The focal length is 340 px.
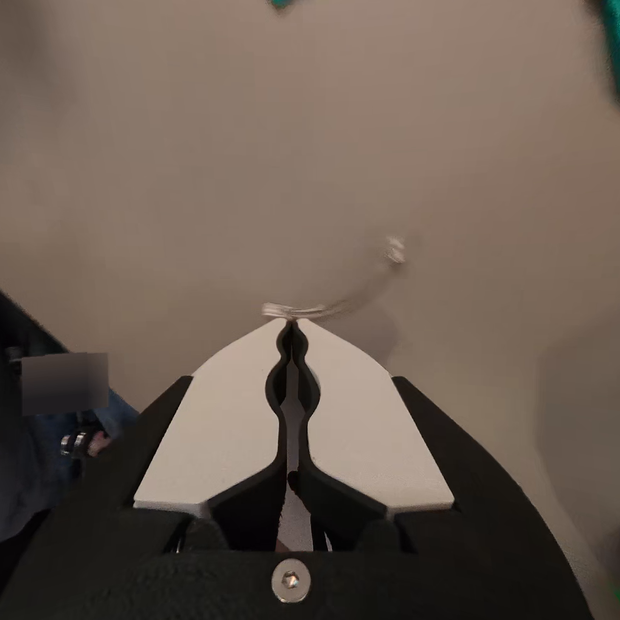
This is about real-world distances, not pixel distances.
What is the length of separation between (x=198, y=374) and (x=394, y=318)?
3.25 inches

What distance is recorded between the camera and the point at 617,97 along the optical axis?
11.7cm

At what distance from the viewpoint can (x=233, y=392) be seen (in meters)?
0.085

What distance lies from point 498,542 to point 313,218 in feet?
0.374

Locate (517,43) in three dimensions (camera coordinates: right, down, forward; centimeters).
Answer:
(6.4, -8.1, 11.8)

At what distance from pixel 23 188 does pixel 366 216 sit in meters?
0.148

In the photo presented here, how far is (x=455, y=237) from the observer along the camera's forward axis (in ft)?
0.432

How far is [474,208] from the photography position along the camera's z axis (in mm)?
129

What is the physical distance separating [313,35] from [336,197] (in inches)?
2.00

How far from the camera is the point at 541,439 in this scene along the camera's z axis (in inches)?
5.61

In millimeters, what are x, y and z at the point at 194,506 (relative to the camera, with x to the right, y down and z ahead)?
(-21, 36, 58)

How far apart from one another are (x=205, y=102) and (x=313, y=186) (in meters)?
0.050

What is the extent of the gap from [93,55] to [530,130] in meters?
0.157

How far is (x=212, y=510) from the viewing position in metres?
0.059

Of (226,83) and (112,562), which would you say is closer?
(112,562)

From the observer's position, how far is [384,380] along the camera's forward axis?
0.302 ft

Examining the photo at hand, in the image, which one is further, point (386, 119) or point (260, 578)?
point (386, 119)

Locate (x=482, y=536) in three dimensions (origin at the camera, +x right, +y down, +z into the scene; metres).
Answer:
(0.029, 0.039, 0.056)

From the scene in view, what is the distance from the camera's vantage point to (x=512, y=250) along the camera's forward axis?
13.0cm

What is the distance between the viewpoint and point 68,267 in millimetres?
155
